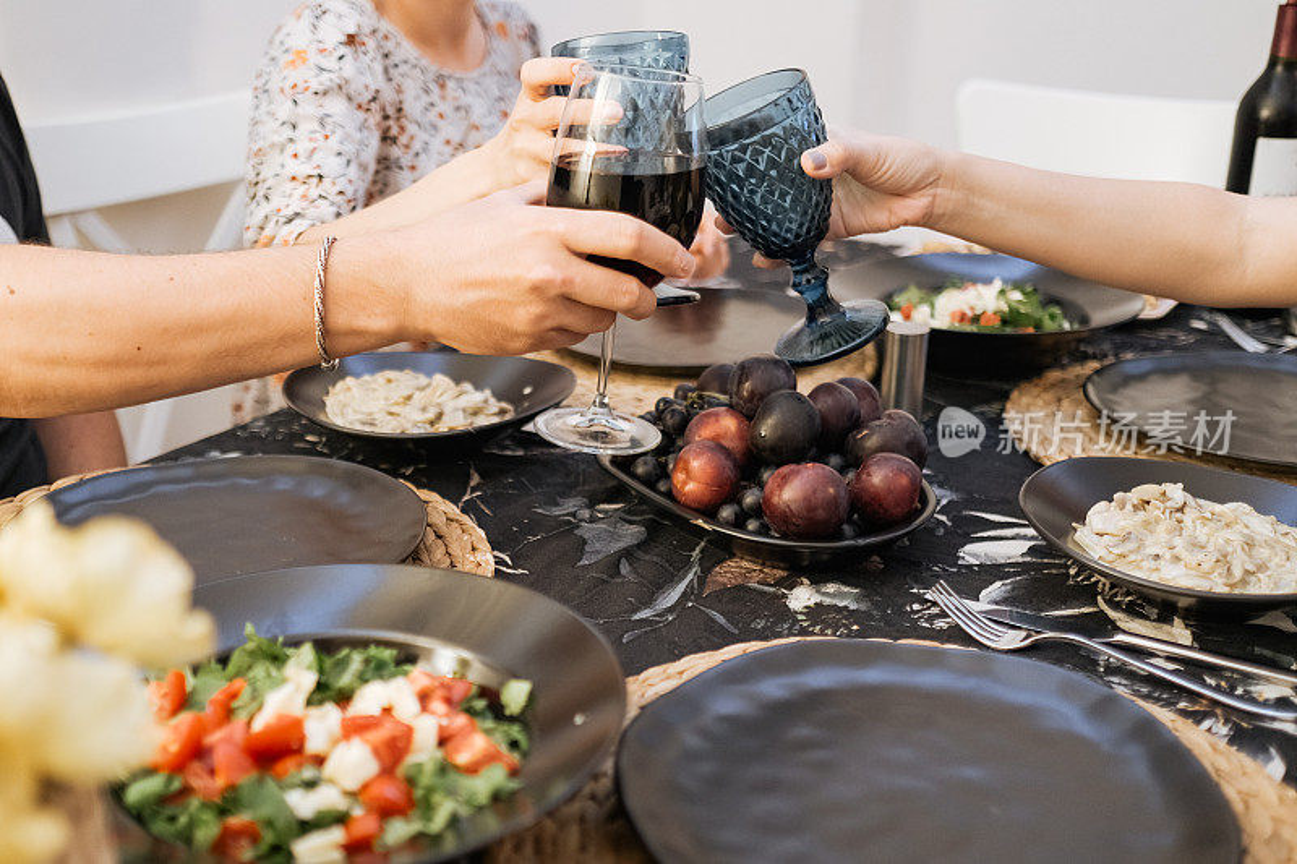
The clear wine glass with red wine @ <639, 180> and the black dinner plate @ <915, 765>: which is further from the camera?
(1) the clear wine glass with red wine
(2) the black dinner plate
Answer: (1)
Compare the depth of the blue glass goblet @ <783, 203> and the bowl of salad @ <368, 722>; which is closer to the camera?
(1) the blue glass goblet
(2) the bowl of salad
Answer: (2)
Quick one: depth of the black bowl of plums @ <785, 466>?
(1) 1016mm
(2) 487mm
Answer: (1)
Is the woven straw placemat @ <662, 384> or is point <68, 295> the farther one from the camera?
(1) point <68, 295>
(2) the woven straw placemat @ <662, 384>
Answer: (2)
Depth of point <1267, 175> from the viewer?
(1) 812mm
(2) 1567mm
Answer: (2)
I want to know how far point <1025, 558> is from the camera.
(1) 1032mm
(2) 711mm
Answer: (1)
